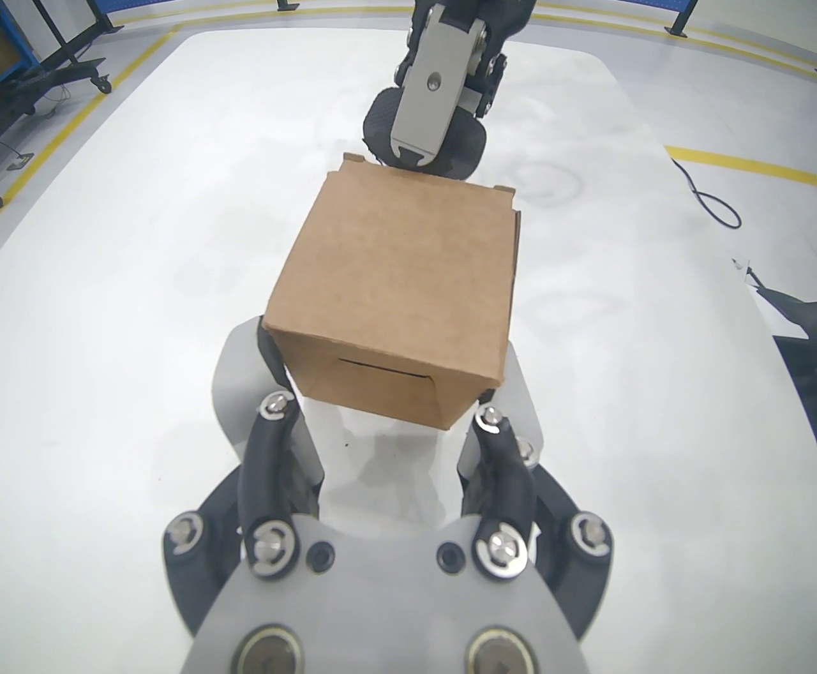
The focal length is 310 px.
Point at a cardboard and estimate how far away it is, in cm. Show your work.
Position in the image: (387, 314)
Endpoints: (283, 267), (509, 316)
Span in the image = √((509 − 283)² + (316 − 267)²) = 231 px
Physical span ≈ 7.5 cm
Distance = focal length × physical span ÷ span in the image = 310 × 7.5 ÷ 231 = 10.1 cm
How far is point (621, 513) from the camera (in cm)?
14.4
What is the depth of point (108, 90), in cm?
160.4
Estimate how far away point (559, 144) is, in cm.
28.8
